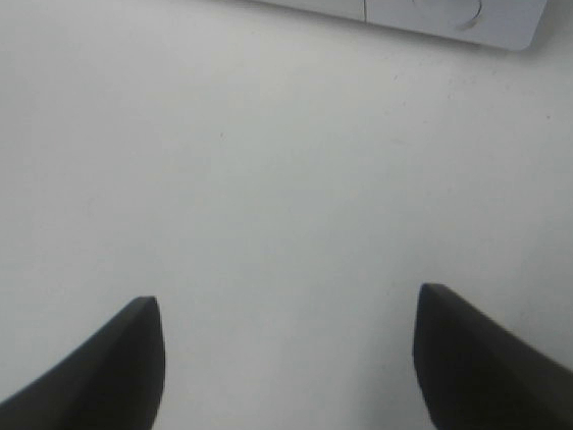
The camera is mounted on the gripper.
lens-to-spot at pixel <25, 201> distance: 33.1 cm
viewer distance to the spot at pixel <289, 161>: 31.0 cm
the spot at pixel <261, 222> distance from lens: 29.9 cm
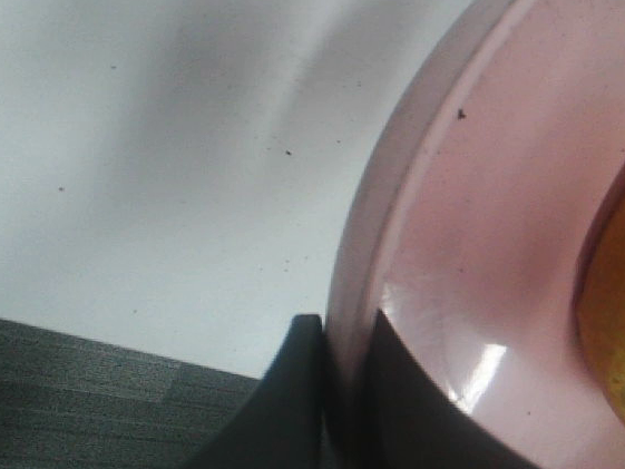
lens-to-spot at pixel <65, 354> distance: 102.8 cm
viewer distance to the spot at pixel <96, 375>: 107.4 cm
the spot at pixel <507, 431> distance from lens: 14.6 cm
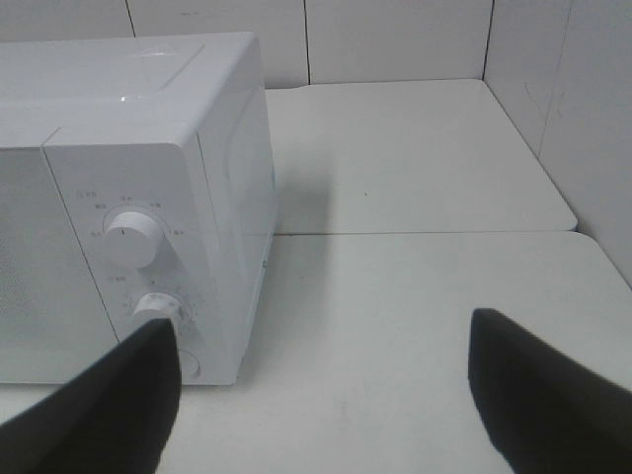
lens-to-spot at pixel <518, 358> distance: 9.9 cm
viewer distance to the spot at pixel <354, 379>: 43.5 cm
the spot at pixel <323, 332> distance from lens: 48.3 cm
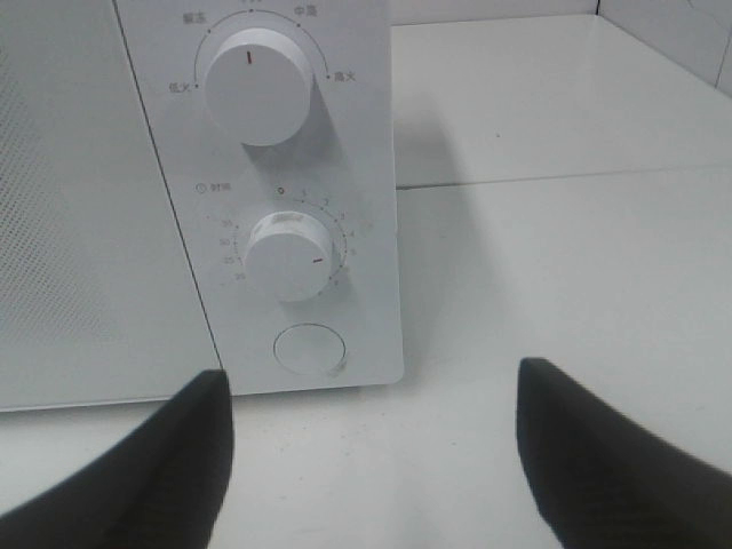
lens-to-spot at pixel <402, 248> distance: 43.1 cm
viewer distance to the spot at pixel <421, 496>: 26.6 cm
the spot at pixel <714, 444> distance from lens: 27.7 cm
